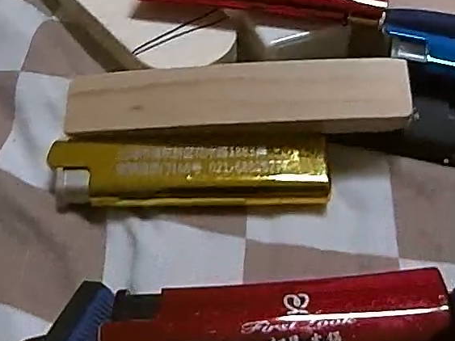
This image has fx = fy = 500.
How far is the gold lighter at (194, 174) from where the picture was taken?
Answer:
0.128 m.
Range to the glossy red lighter at (283, 335)?
Answer:
0.103 m.
Find the true width of the wooden block.
Answer:
0.020 m.
